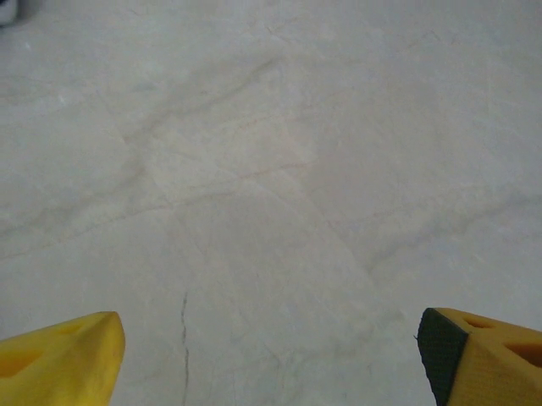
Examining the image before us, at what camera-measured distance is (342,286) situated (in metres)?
0.14

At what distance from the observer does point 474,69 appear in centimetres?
19.0

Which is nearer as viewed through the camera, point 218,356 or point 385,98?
point 218,356

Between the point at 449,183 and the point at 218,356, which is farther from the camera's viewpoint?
the point at 449,183

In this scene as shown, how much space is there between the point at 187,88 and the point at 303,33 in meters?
0.08

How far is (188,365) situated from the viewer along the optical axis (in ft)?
0.44

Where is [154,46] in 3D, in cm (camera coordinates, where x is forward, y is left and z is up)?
(19.8, 6.7, 9.5)

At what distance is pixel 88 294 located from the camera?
145 mm

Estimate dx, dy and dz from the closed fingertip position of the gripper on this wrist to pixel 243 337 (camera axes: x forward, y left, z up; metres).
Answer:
(0.045, 0.011, -0.021)

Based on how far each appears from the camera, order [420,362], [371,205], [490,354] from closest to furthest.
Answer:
[490,354]
[420,362]
[371,205]

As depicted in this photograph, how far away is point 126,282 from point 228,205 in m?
0.06

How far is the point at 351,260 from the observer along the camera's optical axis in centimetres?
15.0

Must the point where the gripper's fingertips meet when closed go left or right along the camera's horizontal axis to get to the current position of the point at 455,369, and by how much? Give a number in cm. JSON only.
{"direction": "right", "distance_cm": 4.3}

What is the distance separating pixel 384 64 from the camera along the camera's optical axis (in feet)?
0.63

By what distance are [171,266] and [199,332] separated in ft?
0.10

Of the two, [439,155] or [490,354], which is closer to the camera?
[490,354]

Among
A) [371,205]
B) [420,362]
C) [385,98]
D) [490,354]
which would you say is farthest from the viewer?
[385,98]

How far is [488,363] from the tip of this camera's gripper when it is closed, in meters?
0.05

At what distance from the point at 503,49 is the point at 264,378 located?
0.733ft

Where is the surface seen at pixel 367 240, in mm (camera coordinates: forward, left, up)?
(153, -46, -17)

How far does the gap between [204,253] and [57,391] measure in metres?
0.09

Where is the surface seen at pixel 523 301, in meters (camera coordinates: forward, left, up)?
(0.142, -0.111, -0.042)

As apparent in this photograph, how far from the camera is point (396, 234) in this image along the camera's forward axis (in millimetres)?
154

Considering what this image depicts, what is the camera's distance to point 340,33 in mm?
200

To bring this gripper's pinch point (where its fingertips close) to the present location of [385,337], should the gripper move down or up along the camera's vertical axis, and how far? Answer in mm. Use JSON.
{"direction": "down", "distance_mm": 20}

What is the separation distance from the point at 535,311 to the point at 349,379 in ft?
0.28

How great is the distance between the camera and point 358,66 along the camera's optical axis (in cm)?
19.1
